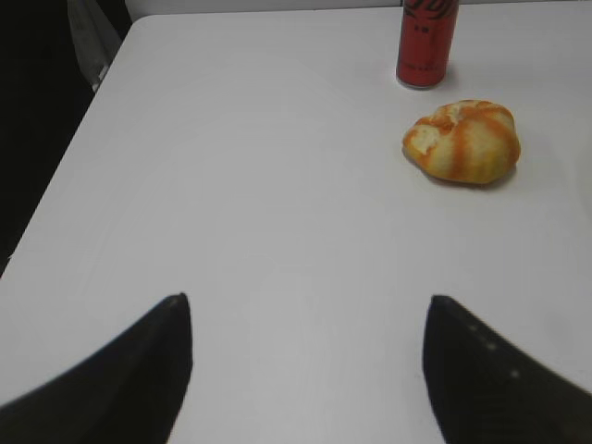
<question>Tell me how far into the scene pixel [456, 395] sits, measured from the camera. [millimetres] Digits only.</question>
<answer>98</answer>
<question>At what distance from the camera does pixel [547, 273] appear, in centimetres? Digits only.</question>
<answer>35.8</answer>
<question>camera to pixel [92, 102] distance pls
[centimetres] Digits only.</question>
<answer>53.8</answer>
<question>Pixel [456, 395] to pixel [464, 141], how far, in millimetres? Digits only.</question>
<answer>334</answer>
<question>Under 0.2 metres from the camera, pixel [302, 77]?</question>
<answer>no</answer>
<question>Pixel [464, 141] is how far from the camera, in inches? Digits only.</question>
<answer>15.6</answer>
